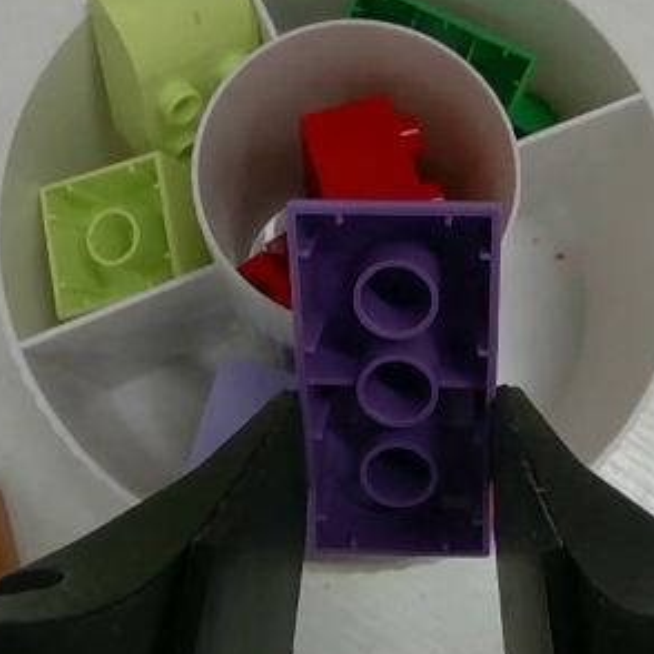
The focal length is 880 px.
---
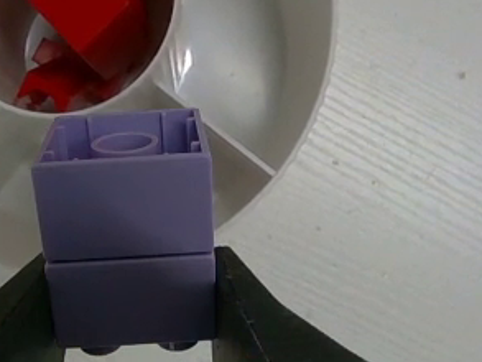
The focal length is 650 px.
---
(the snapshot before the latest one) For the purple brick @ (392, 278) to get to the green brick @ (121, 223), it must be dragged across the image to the left.
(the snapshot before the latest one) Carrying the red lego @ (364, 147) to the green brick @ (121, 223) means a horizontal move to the left in the frame.
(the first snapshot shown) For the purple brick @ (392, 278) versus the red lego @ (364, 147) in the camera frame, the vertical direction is down.
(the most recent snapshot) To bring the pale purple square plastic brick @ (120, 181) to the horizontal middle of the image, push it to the right.
